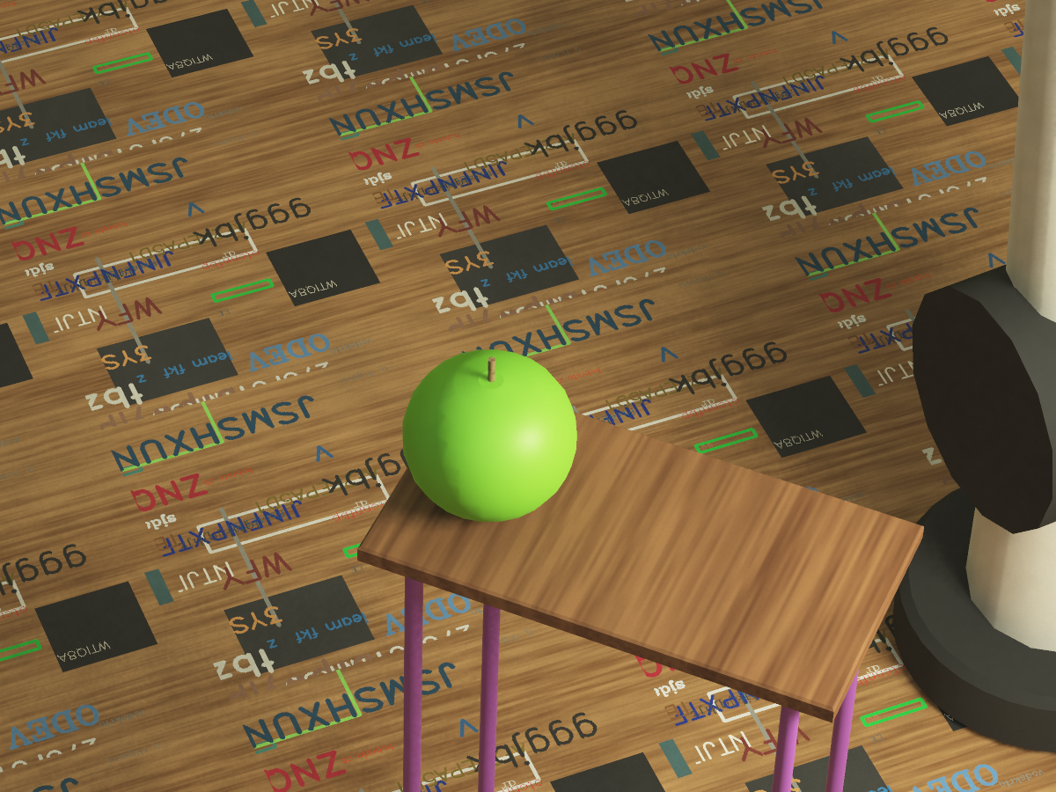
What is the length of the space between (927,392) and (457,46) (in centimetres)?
44.3

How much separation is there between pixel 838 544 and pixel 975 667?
0.926 feet

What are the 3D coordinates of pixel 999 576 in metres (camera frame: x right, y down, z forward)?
(0.197, 0.076, 1.729)

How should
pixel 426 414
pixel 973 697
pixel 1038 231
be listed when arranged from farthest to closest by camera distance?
pixel 973 697, pixel 1038 231, pixel 426 414

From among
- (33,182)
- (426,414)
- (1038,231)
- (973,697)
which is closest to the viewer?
(426,414)

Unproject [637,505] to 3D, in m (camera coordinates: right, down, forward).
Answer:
(0.039, 0.039, 1.480)

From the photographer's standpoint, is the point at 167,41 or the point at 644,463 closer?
the point at 644,463

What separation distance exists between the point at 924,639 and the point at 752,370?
0.201 metres

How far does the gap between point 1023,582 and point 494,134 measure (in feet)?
1.365

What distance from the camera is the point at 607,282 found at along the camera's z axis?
76.22 inches

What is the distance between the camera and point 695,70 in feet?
6.694

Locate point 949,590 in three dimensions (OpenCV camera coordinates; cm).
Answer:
(18.0, 8.3, 176.3)

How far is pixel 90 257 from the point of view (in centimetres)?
193.8

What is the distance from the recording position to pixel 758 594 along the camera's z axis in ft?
4.766

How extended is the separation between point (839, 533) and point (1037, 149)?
19.4 centimetres

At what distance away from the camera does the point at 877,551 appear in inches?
57.80

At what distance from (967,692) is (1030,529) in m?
0.116

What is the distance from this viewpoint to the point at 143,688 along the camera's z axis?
69.26 inches

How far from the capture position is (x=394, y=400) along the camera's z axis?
188.0 centimetres

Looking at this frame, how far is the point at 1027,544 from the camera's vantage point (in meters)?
1.703

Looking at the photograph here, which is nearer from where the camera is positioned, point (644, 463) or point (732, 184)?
point (644, 463)

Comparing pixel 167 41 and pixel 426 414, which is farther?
pixel 167 41

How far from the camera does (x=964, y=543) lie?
1.782 m
